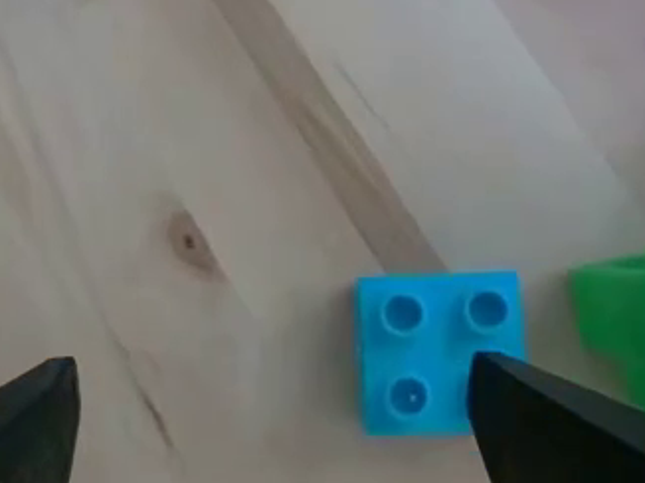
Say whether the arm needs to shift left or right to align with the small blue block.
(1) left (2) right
2
